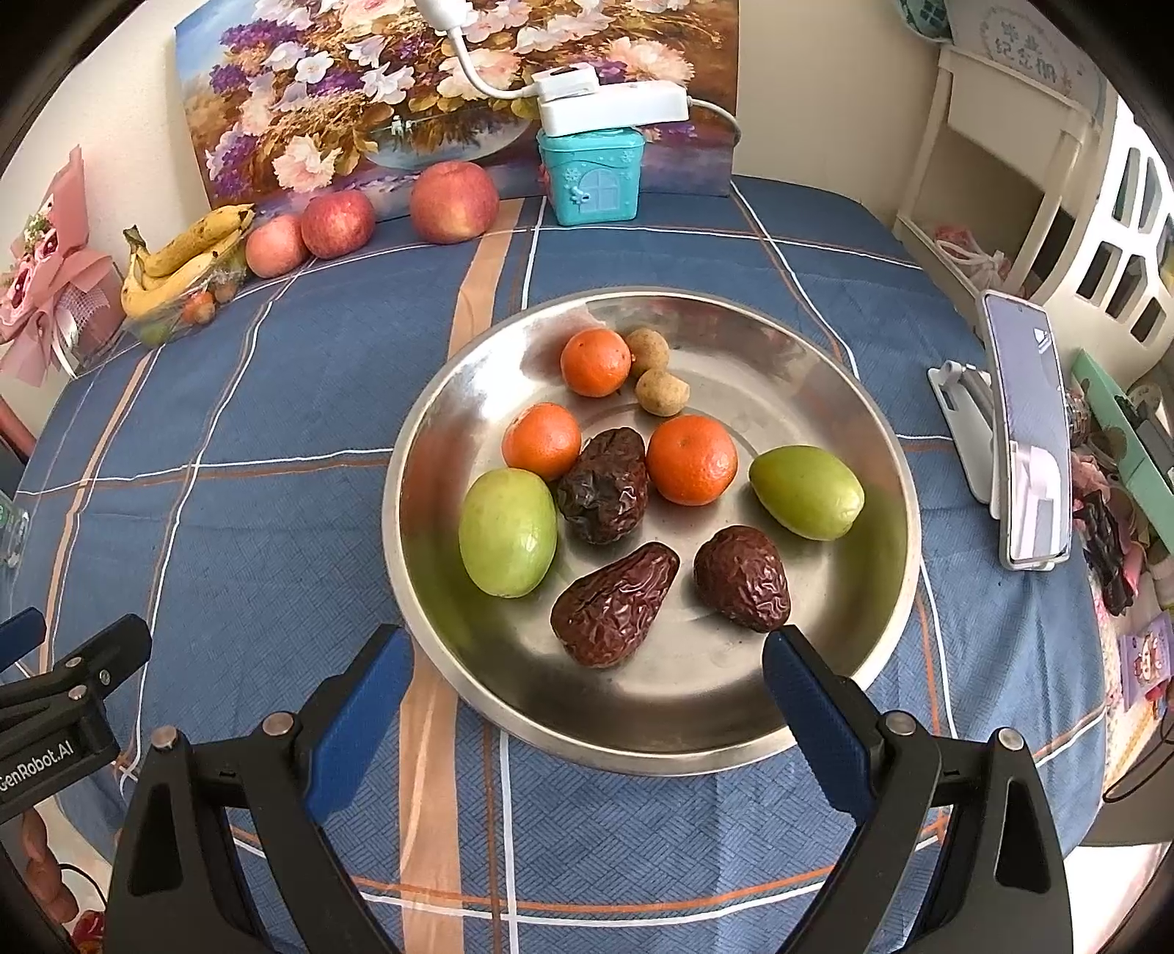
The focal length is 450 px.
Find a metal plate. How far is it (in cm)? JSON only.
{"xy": [687, 707], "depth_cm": 15.5}
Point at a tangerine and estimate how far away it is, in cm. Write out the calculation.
Pixel: (690, 448)
Edge pixels: (646, 460), (737, 460)
Apparent size = 737 - 646 = 91 px
Physical size ≈ 3.8 cm
Distance = focal length · physical size / apparent size = 450 · 3.8 / 91 = 18.8 cm
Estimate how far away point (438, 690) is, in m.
0.164
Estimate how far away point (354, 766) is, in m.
0.069
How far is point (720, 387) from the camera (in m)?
0.232
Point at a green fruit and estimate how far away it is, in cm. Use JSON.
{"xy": [808, 488], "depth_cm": 16.8}
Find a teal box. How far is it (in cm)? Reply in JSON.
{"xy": [588, 170], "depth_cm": 28.3}
